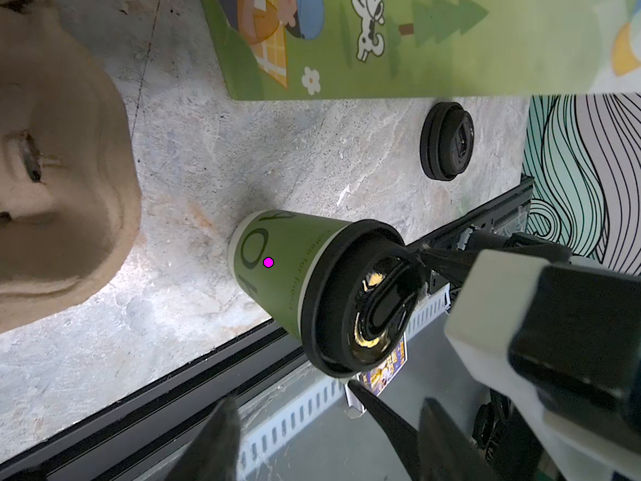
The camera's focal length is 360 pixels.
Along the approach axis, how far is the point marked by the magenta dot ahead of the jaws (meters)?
0.127m
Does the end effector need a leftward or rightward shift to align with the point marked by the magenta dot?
left
